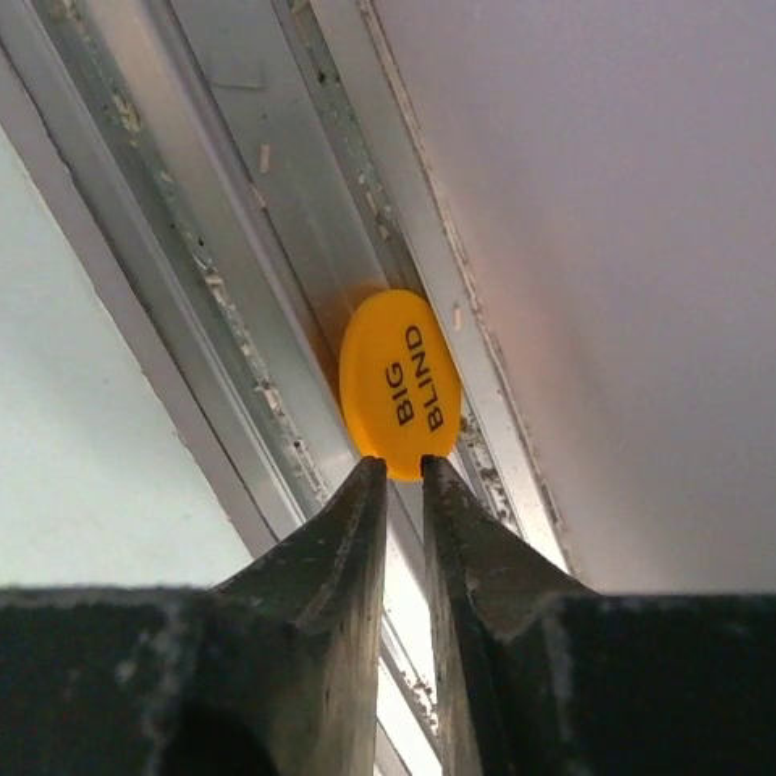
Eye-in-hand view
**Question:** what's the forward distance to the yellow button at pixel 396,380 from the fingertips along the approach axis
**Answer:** 2.7 cm.

